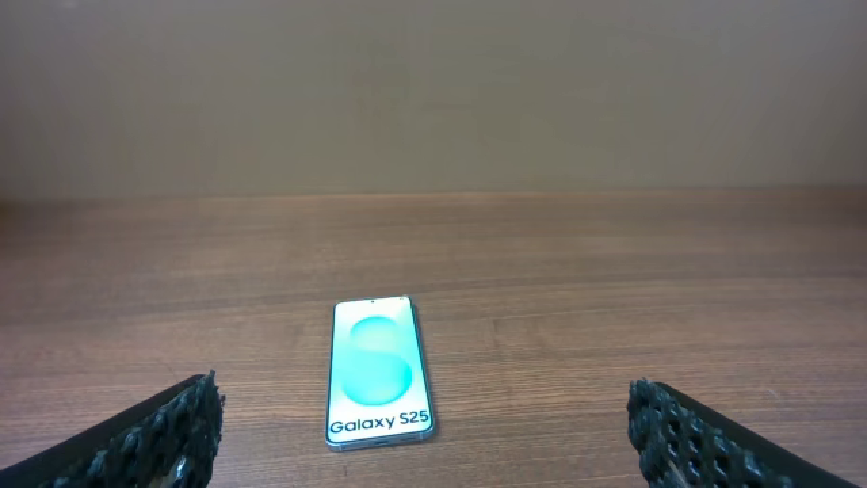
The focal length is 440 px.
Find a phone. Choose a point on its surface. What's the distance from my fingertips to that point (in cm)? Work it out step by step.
Where the fingertips would meet: pixel (429, 401), depth ≈ 9.5 cm
Phone: pixel (381, 412), depth ≈ 28.8 cm
Ahead = object depth − fingertip depth = 28.8 − 9.5 = 19.3 cm
Right of the fingertips ≈ -3.4 cm
Down from the fingertips ≈ 7.6 cm
Total distance = √(ahead² + right² + down²) = √(19.3² + (-3.4)² + 7.6²) = 21.0 cm
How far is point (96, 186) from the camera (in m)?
0.59
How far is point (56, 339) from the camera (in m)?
0.36
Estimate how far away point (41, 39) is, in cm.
50.3
